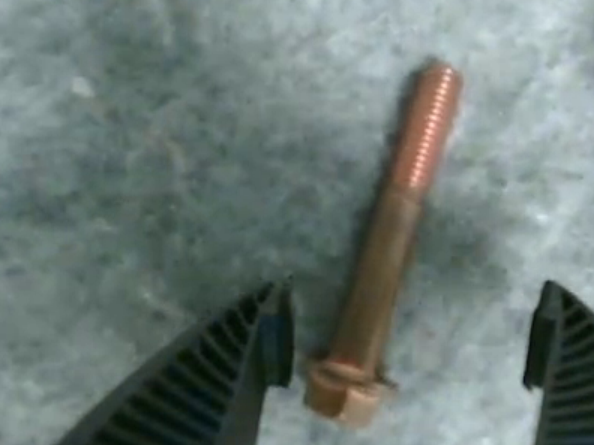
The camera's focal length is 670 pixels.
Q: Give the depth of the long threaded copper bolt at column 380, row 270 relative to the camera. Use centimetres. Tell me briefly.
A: Looks like 13.4 centimeters.
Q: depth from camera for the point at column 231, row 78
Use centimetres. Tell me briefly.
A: Somewhere near 14.6 centimeters.
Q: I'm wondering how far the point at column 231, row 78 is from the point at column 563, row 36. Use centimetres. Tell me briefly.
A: 7.2 centimeters or so.
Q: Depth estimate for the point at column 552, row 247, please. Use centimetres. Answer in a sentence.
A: The point at column 552, row 247 sits about 13.6 centimeters away.
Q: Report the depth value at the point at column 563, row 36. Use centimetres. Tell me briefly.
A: About 13.9 centimeters.
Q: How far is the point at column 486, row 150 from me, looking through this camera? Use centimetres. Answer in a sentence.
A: It's roughly 13.9 centimeters from the lens.
